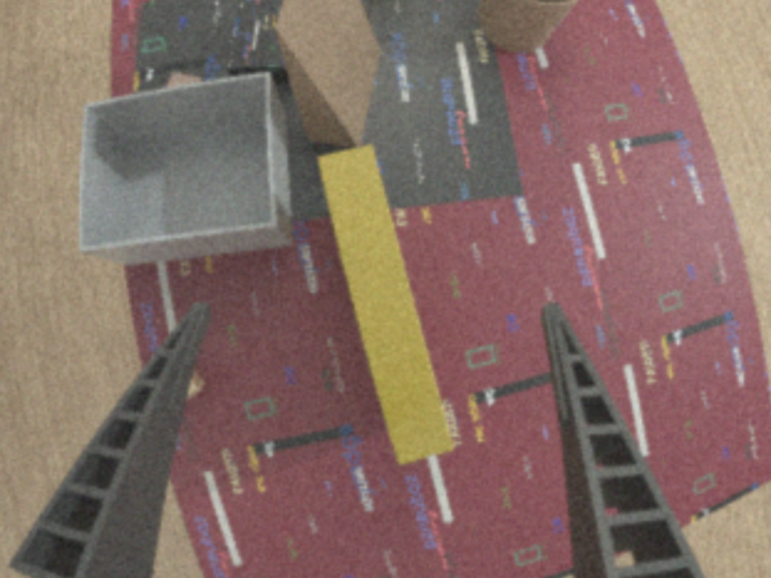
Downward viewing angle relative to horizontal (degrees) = 85
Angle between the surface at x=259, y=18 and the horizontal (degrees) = 0
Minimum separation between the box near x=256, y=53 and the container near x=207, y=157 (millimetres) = 33
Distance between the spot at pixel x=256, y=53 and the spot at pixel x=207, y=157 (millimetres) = 107
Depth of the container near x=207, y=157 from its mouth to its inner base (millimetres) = 86
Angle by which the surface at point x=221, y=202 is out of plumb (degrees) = 90
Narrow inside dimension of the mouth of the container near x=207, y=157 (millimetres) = 119
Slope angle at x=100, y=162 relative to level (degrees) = 90
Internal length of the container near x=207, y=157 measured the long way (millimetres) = 159
